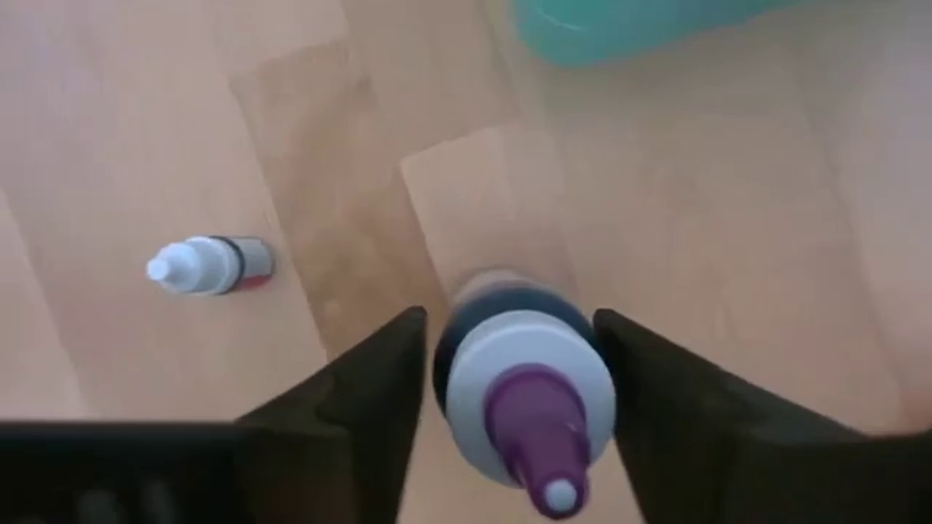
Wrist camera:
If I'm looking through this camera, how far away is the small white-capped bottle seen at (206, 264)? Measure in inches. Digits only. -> 5.3
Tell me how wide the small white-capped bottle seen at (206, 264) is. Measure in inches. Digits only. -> 0.7
